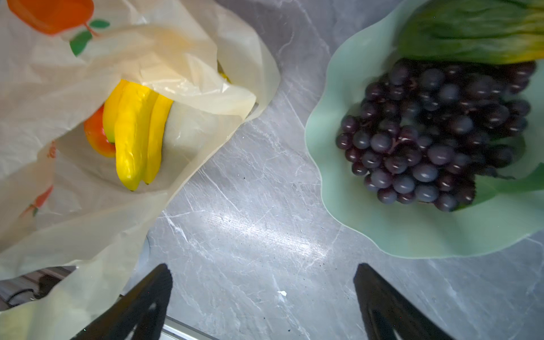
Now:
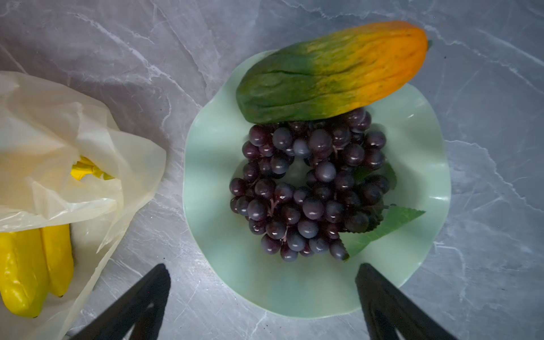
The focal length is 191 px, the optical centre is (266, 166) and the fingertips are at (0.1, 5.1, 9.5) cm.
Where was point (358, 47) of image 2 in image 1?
out of view
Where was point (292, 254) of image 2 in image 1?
[392, 196]
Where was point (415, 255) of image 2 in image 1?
[523, 227]
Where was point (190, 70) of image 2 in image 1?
[324, 3]
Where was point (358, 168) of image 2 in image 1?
[492, 130]
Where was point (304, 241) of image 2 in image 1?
[414, 185]
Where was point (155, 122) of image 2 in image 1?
[274, 47]
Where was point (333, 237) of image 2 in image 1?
[444, 189]
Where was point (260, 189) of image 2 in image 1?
[386, 126]
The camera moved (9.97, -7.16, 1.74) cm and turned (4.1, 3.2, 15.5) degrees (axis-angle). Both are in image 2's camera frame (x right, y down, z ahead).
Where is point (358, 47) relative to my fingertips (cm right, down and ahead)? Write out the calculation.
Match in image 1: out of view, so can't triangulate
Depth by eye ≈ 10.9 cm
Right of the camera ≈ 5.3 cm
Down from the camera ≈ -6.3 cm
From the fingertips = (right, down, depth) - fingertips = (5.3, -6.3, 10.9) - (0.1, 5.1, 9.5) = (5.2, -11.4, 1.4) cm
Is that point where the fingertips would close? no
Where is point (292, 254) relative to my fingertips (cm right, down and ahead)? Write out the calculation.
Match in image 1: (392, 196)
Lens distortion: small
Corrected for the turn = (392, 196) rotated by (-4.1, -3.2, -15.5) degrees = (383, 176)
Disparity in x = 383 - 292 = 91 px
Pixels from centre = 383 - 266 = 117 px
Depth = (focal length * move right - pixels from centre * move ahead) / disparity = (191 * 9.97 - 117 * 1.74) / 91 = (1904.27 - 203.58) / 91 = 1700.69 / 91 = 18.7 cm
Right of the camera ≈ 2.6 cm
Down from the camera ≈ 8.1 cm
From the fingertips = (right, down, depth) - fingertips = (2.6, 8.1, 18.7) - (0.1, 5.1, 9.5) = (2.5, 3.0, 9.2) cm
Is that point where the fingertips would close? no
